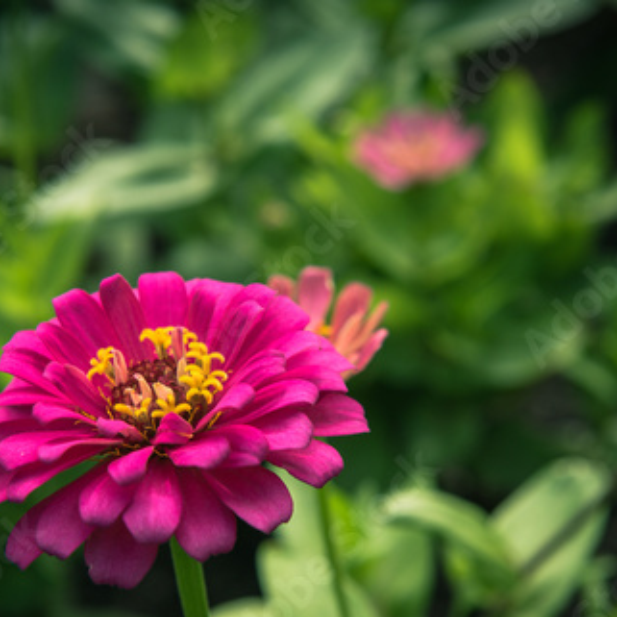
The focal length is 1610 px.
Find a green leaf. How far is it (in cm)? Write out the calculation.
Location: (129, 183)
Edge pixels: (35, 202), (214, 168)
Size in the image = sqrt((214 - 35)**2 + (202 - 168)**2) = 182 px
Real size ~ 6.3 cm
Distance from the camera = focal length * real size / size in the image = 1610 * 6.3 / 182 = 55.7 cm
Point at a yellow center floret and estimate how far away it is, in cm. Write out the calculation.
Location: (158, 379)
Edge pixels: (97, 387), (223, 371)
Size in the image = sqrt((223 - 97)**2 + (387 - 371)**2) = 127 px
Real size ~ 2.7 cm
Distance from the camera = focal length * real size / size in the image = 1610 * 2.7 / 127 = 34.2 cm
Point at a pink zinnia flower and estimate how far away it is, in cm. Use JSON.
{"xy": [160, 419], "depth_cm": 33.9}
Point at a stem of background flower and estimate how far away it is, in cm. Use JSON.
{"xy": [337, 573], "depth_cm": 36.1}
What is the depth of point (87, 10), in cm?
61.2
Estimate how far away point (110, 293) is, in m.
0.339
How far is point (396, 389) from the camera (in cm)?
56.4
